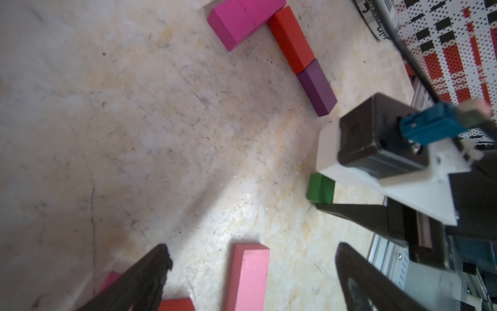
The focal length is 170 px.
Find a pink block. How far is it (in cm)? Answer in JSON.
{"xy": [248, 280], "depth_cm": 13.9}
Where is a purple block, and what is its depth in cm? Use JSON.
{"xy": [317, 89], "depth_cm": 20.7}
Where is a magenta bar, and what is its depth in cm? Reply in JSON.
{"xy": [241, 19], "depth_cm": 15.3}
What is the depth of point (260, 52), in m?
0.181
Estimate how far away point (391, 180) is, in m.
0.098
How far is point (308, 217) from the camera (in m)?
0.202
